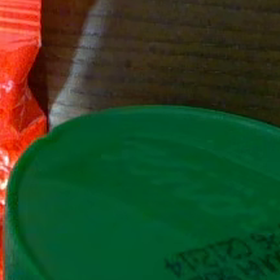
| lens-to-pixel (135,248) distance | 6 cm |
| lens-to-pixel (69,165) distance | 8 cm |
| lens-to-green lid at (214,245) distance | 6 cm |
